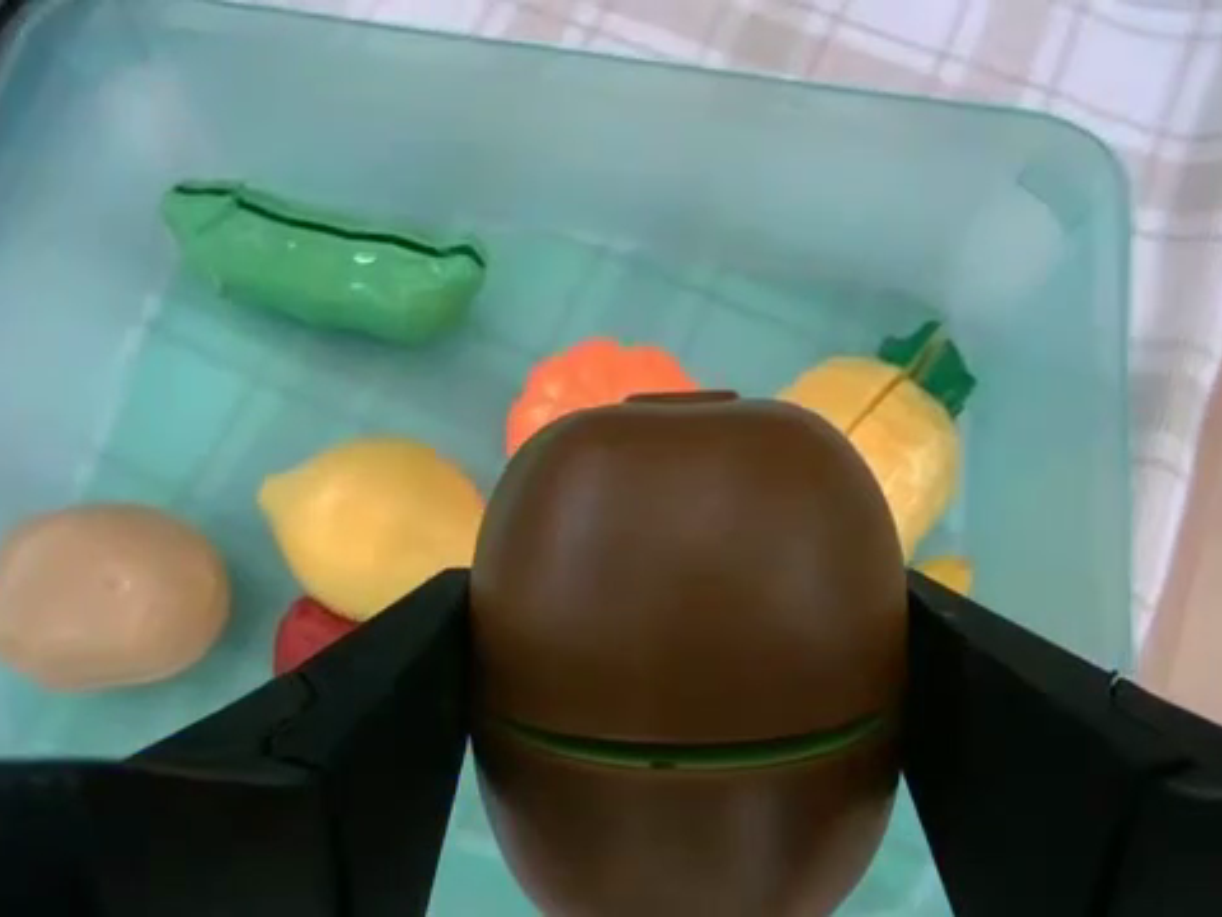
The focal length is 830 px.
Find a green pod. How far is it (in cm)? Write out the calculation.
Pixel: (362, 278)
Opposite edges: (169, 227), (468, 302)
Span in the image = sqrt((468 - 169)**2 + (302 - 227)**2) = 308 px
Actual span ~ 8.5 cm
Distance from the camera = focal length * actual span / span in the image = 830 * 8.5 / 308 = 22.9 cm
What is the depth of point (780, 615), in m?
0.08
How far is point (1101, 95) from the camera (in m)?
0.26
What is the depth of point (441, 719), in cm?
8.4
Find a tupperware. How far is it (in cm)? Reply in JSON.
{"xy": [742, 220], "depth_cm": 23.0}
